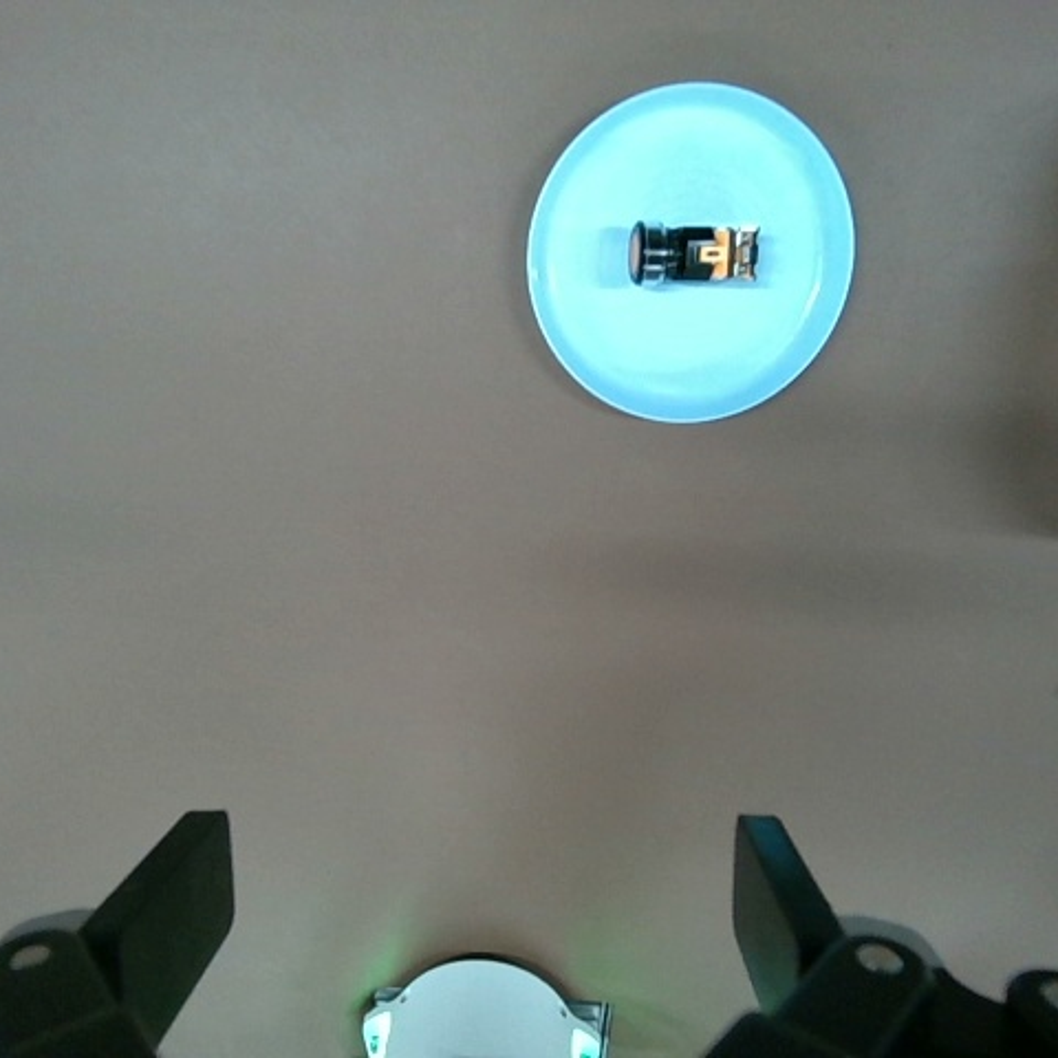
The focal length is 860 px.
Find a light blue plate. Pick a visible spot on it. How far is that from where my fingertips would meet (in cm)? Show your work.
Where the fingertips would meet: at (482, 861), depth ≈ 16.4 cm
Light blue plate: at (713, 155), depth ≈ 48.2 cm
Forward = object depth - fingertip depth = 48.2 - 16.4 = 31.8 cm
Right of the fingertips ≈ 11.1 cm
Down from the fingertips ≈ -27.9 cm
Total distance = √(forward² + right² + down²) = √(31.8² + 11.1² + (-27.9)²) = 43.7 cm
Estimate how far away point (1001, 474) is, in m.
0.54
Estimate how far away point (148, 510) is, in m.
0.56
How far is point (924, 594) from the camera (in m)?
0.56
